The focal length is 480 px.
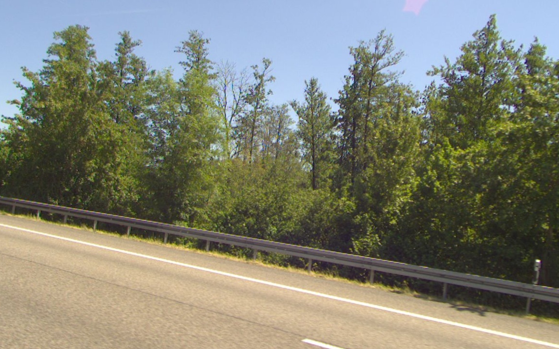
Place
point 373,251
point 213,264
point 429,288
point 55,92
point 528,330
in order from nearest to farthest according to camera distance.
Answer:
point 528,330
point 213,264
point 429,288
point 373,251
point 55,92

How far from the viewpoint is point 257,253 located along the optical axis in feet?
60.1

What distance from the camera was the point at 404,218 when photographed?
1625 centimetres

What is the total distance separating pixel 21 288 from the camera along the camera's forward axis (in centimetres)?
675

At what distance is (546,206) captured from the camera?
40.7 ft

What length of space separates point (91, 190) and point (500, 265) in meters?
19.1

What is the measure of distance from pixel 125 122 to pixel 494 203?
43.9 metres

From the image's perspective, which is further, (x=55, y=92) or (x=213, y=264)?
(x=55, y=92)

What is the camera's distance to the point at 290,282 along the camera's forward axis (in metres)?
11.4

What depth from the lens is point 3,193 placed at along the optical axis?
2796 cm

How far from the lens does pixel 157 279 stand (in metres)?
9.22

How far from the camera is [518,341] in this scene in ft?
25.4

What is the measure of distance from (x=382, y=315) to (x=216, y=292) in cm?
306

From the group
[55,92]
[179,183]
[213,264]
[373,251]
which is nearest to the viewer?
[213,264]

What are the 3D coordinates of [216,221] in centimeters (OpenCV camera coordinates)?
(-271, 199, 2057)

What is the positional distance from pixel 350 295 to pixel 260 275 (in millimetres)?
2499

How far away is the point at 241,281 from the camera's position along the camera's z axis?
10.5 metres

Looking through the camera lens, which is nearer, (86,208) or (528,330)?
(528,330)

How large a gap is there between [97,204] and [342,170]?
28.5 metres

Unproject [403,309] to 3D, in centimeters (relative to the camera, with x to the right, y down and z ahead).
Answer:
(253, 264, 948)

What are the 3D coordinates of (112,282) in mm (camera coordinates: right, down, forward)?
(-2940, 1829, 8246)

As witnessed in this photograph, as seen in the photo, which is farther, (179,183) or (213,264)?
(179,183)

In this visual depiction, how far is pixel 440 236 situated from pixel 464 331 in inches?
344
